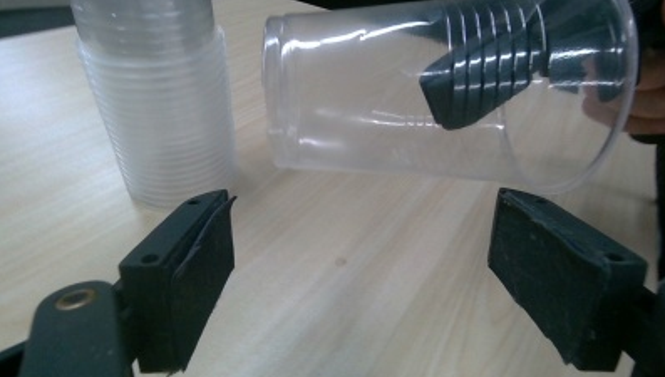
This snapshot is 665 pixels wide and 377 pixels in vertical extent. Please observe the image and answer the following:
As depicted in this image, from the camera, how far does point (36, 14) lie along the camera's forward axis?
1013 millimetres

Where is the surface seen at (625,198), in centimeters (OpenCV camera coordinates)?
(22.0, 0.8, 27.4)

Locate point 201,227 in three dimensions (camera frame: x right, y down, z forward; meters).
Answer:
(-0.029, 0.009, 0.081)

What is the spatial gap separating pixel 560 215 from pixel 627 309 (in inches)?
0.89

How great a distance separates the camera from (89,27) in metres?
0.16

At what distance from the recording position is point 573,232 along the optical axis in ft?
0.24

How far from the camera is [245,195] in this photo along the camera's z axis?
235mm

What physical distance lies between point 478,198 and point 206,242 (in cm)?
21.9

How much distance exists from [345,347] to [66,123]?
26.9cm

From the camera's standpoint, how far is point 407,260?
0.21 m

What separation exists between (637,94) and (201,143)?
0.721 ft

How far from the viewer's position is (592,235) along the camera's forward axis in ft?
0.24

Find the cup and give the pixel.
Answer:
[441, 79]

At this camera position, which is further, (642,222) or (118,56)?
(642,222)

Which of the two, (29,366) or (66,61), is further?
(66,61)

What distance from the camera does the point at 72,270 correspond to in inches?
7.11

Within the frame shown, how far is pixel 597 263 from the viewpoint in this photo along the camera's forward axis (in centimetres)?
6.6

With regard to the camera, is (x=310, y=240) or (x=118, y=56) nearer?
(x=118, y=56)
